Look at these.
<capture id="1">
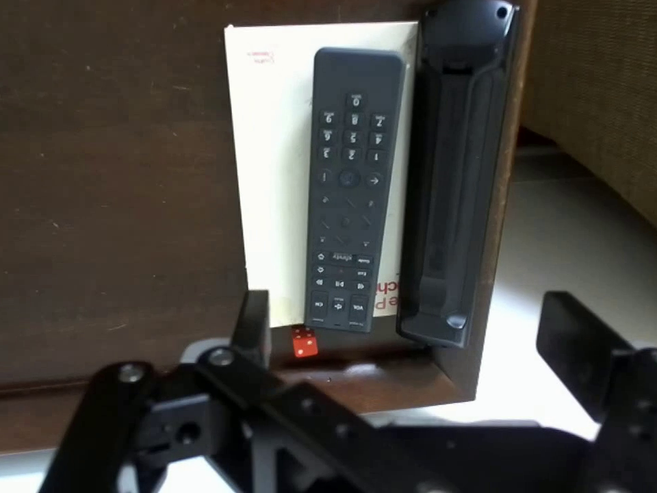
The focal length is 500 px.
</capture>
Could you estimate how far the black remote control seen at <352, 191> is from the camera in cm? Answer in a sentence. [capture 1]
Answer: It's about 28.1 cm away.
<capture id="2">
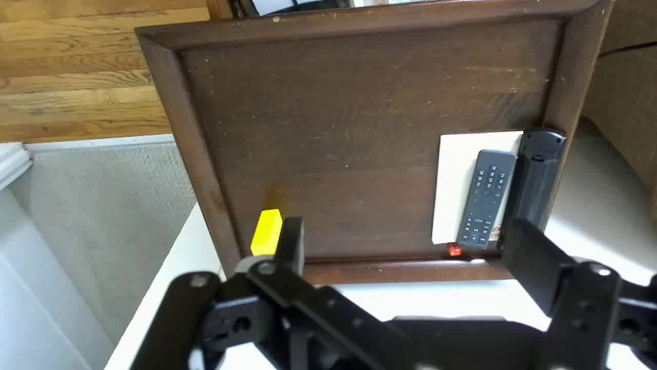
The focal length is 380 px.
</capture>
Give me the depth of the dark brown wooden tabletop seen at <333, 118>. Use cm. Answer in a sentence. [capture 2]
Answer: It's 49.7 cm away.
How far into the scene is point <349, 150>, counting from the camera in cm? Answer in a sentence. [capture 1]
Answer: That's 27.0 cm.
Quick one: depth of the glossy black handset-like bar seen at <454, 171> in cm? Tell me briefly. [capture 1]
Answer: About 27.6 cm from the camera.
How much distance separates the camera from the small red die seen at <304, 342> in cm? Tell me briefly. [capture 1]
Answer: 34.5 cm, roughly.
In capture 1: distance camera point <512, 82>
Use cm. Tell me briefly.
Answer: 26.4 cm.
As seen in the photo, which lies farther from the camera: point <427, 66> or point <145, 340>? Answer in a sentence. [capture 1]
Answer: That's point <145, 340>.
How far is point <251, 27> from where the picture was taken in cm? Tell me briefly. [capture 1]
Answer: Estimated at 26.4 cm.
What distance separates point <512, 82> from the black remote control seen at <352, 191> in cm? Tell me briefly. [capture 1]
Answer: ~9.9 cm
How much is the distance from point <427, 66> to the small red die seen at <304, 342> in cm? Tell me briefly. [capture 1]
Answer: 19.2 cm
